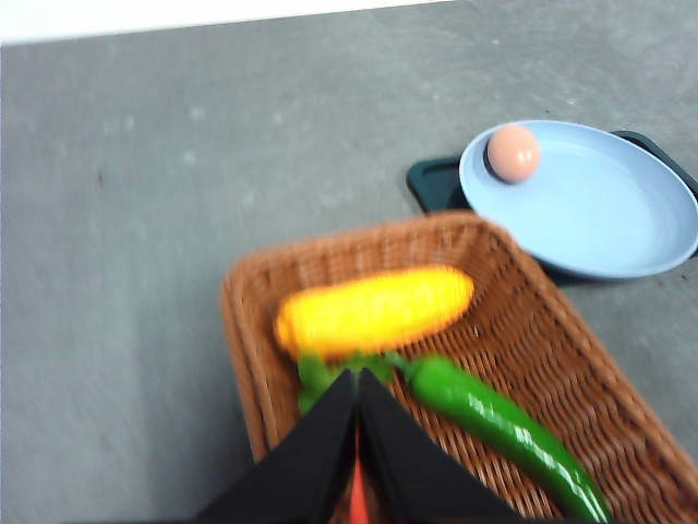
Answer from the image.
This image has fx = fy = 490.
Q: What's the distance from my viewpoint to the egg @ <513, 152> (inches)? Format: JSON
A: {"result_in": 17.7}
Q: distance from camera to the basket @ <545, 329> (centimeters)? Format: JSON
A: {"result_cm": 30.6}
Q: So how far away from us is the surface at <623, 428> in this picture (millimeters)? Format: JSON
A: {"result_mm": 263}
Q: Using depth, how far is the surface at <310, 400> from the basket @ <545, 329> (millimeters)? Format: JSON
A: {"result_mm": 150}
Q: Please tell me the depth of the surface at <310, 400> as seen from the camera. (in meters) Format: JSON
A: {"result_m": 0.261}
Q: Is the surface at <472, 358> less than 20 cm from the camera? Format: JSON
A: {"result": false}
